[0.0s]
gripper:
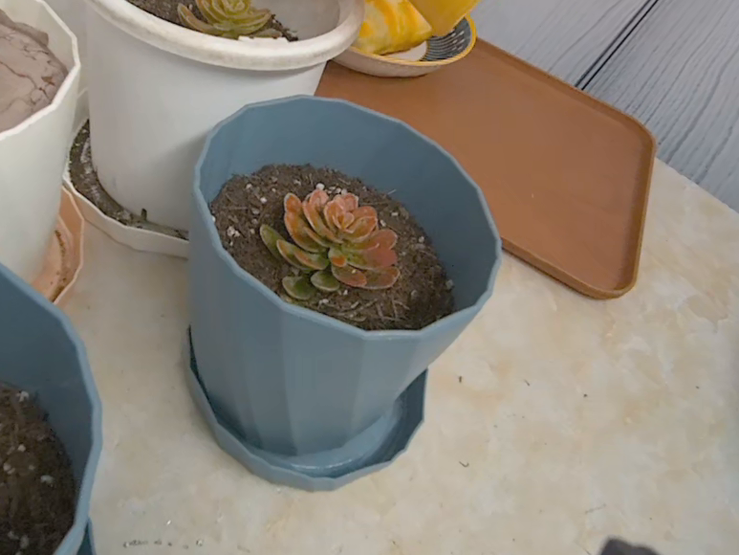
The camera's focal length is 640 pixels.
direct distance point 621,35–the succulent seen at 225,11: 48.4 centimeters
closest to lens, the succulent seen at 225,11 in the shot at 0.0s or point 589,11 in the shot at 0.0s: the succulent seen at 225,11 in the shot at 0.0s
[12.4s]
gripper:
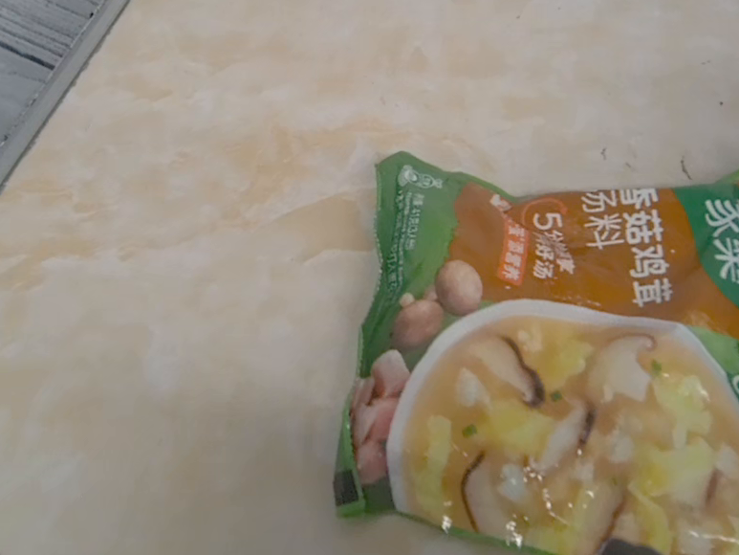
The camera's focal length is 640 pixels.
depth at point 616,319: 20.2 centimeters
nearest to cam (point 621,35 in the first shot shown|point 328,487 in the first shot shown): point 328,487 in the first shot shown
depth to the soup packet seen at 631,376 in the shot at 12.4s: 19.2 centimeters
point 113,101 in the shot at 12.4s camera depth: 30.5 centimeters
